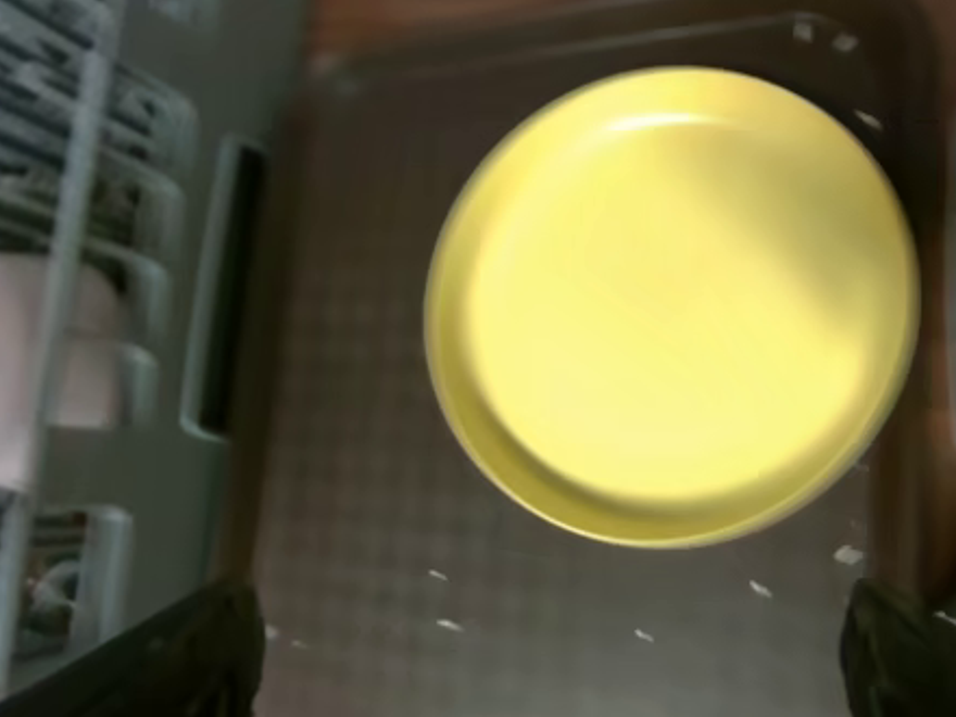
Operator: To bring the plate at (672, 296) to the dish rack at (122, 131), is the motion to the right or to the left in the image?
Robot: left
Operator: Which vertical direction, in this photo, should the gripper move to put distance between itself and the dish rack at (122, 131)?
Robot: down
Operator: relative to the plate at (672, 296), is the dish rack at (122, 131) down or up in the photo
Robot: up
